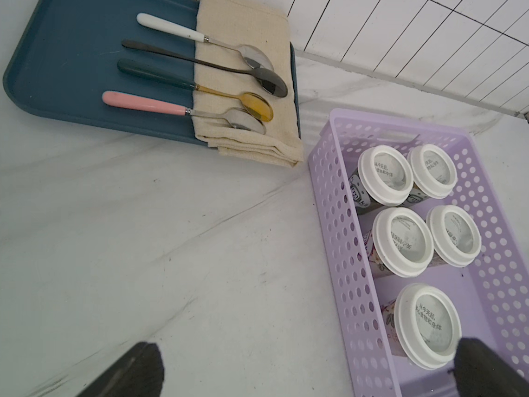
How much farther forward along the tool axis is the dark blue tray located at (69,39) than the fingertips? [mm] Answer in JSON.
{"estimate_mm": 315}

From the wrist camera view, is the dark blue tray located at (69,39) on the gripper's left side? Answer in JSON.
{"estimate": true}

